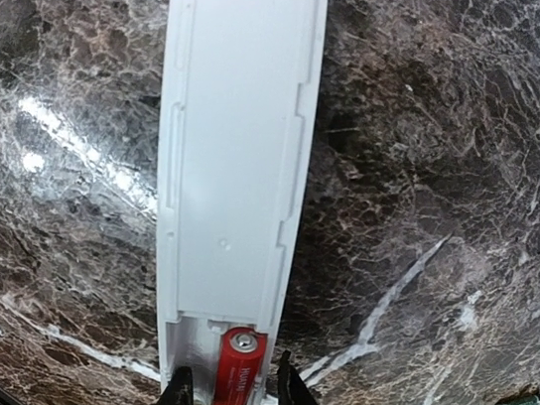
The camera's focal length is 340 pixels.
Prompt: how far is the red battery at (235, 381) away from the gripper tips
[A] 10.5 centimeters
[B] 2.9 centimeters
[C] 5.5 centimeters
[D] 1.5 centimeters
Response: [D]

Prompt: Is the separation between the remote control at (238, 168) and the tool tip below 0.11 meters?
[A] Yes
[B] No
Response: [A]

